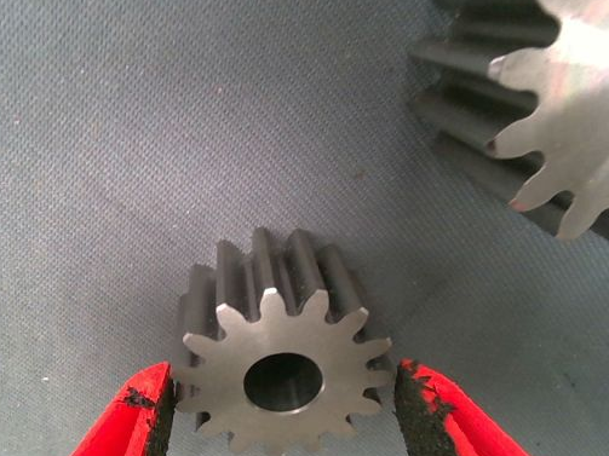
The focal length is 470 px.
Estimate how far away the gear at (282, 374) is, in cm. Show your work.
Physical size ~ 4.4 cm
Edges: (279, 455), (287, 244)
Size in the image = sqrt((287 - 279)**2 + (455 - 244)**2) = 211 px
Distance from the camera = focal length * physical size / size in the image = 470 * 4.4 / 211 = 9.8 cm
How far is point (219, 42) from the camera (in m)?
0.082
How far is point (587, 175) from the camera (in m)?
0.063
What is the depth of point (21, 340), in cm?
10.9
